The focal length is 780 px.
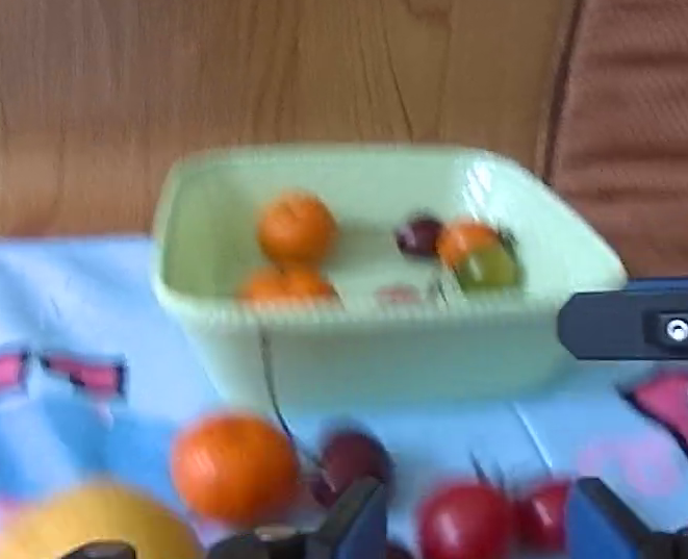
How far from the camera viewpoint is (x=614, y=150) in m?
0.473

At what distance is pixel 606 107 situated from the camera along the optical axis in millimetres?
460

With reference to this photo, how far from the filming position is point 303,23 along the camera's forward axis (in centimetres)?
43.0

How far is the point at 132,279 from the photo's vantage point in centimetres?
37.5

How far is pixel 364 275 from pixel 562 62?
0.191m

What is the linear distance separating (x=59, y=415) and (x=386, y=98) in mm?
278

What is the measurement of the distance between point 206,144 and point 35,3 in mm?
136

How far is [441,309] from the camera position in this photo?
0.809 ft

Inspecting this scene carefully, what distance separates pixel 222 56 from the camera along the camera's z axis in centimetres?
43.3

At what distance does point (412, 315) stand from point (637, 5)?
300 millimetres

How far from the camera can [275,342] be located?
25.0 centimetres

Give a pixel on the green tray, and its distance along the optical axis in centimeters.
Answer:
[387,347], 25.8 centimeters

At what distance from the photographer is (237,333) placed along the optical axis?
249 millimetres

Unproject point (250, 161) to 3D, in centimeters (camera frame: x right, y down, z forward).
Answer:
(-4.8, -5.9, 39.1)

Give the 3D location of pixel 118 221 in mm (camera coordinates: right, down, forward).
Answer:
(-133, -34, 440)

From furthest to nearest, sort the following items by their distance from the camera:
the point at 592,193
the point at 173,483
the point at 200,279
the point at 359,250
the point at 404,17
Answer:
1. the point at 592,193
2. the point at 404,17
3. the point at 359,250
4. the point at 200,279
5. the point at 173,483

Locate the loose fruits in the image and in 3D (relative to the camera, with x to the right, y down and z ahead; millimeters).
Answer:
[470,529], at (34, 69, 205)

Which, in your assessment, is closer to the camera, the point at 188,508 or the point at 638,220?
the point at 188,508

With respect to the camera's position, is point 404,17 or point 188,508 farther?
point 404,17
